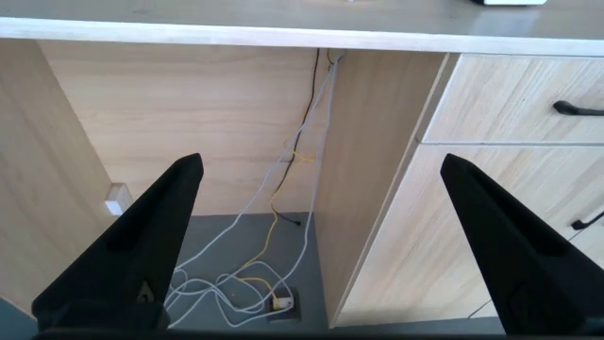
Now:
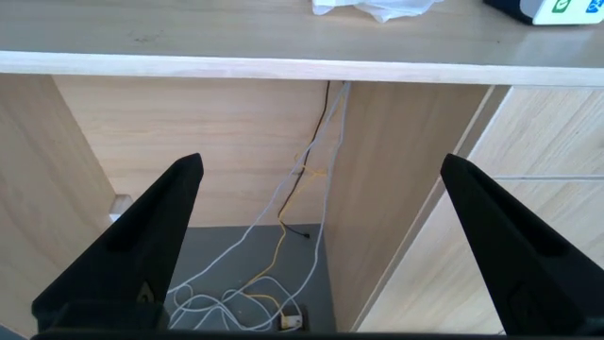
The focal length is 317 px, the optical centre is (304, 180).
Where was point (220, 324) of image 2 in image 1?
[214, 306]
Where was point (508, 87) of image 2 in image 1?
[457, 55]
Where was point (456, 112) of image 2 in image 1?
[420, 83]
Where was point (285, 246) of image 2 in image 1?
[276, 232]
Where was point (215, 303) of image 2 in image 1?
[209, 286]
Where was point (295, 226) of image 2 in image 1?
[288, 214]
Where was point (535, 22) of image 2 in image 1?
[486, 2]
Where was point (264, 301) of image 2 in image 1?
[256, 284]
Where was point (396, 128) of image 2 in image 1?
[374, 107]
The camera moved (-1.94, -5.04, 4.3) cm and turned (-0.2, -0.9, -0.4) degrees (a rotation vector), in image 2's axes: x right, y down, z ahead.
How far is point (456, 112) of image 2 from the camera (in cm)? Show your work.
Same point in image 1: (420, 83)
Lens distortion: small
With the camera's turn undone = (420, 83) rotated by (0.2, 0.9, 0.4) degrees = (426, 82)
Disparity in x = 426 − 456 = -30 px
Pixels from centre = 426 − 304 = 122 px
Depth = (focal length × move right − pixels from centre × move ahead) ÷ disparity = (317 × (-1.94) − 122 × 4.3) ÷ (-30) = (-614.98 − 524.6) ÷ (-30) = -1139.58 ÷ (-30) = 38.0 cm
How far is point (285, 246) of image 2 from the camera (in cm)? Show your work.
Same point in image 1: (276, 232)
Lens distortion: small
With the camera's turn undone = (276, 232) rotated by (0.2, 0.9, 0.4) degrees = (281, 231)
Disparity in y = 231 − 246 = -15 px
Pixels from centre = 231 − 180 = 51 px
Depth = (focal length × move down − pixels from centre × move ahead) ÷ disparity = (317 × (-5.04) − 51 × 4.3) ÷ (-15) = (-1597.68 − 219.3) ÷ (-15) = -1816.98 ÷ (-15) = 121.1 cm
